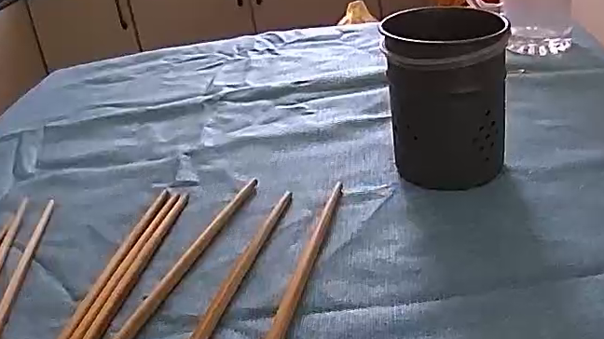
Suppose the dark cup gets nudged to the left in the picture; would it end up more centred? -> yes
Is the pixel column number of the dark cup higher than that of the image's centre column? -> yes
